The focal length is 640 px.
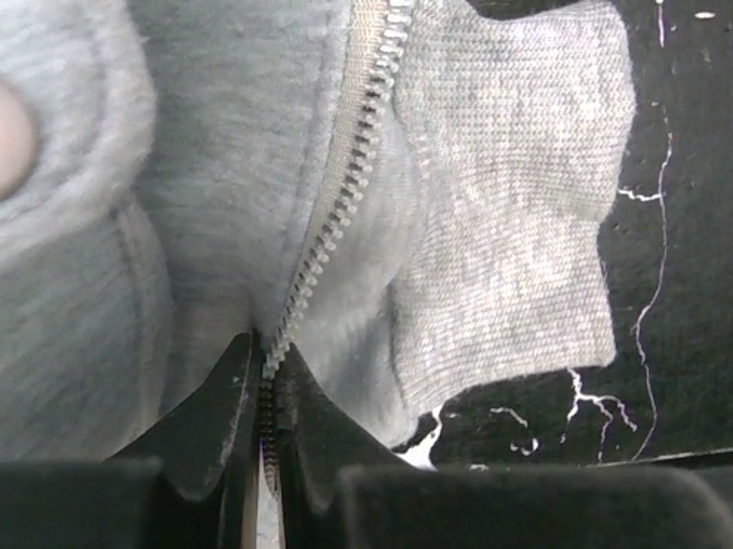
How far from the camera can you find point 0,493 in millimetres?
30

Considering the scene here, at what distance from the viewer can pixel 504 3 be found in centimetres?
15.4

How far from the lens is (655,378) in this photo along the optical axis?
205 mm

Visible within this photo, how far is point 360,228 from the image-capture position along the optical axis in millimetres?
140

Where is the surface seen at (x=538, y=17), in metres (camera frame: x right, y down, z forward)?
(0.035, -0.054, 0.141)

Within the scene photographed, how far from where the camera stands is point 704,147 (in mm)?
176

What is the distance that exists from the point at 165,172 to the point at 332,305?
0.169ft

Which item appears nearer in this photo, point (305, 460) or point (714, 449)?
point (305, 460)

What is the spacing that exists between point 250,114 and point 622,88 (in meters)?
0.080

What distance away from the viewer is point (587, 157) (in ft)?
0.485

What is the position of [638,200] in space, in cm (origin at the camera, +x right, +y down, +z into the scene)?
(7.1, -1.9, 18.0)

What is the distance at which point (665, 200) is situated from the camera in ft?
0.594

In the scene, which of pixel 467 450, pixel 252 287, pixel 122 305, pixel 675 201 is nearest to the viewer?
pixel 122 305

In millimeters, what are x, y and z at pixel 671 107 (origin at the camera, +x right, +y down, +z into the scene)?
(75, -42, 171)

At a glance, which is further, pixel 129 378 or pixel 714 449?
pixel 714 449

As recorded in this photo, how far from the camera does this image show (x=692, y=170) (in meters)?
0.178

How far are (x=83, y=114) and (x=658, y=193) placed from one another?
15.6cm

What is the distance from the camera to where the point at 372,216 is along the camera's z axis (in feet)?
0.459

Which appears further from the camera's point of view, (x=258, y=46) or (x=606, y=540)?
(x=258, y=46)

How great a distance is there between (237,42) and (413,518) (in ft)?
0.320

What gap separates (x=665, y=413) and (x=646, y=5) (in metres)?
0.122

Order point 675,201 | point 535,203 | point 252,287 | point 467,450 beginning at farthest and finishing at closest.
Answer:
point 467,450 → point 675,201 → point 535,203 → point 252,287
